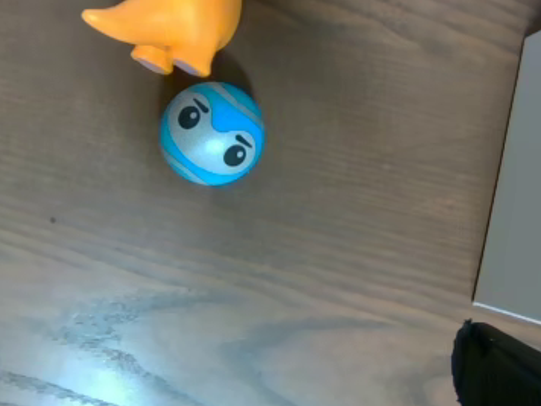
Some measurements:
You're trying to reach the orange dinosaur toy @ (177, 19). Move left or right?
Left.

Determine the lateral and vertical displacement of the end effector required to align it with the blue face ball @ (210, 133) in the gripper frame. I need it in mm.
It's 3 millimeters left and 21 millimeters down in the gripper's frame.

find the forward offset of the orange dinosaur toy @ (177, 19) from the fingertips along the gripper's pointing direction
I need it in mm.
Approx. 199 millimeters.

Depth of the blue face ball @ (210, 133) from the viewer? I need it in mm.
Its depth is about 254 millimeters.

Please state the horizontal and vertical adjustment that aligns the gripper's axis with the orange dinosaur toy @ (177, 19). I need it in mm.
Shift 20 millimeters left and 31 millimeters up.

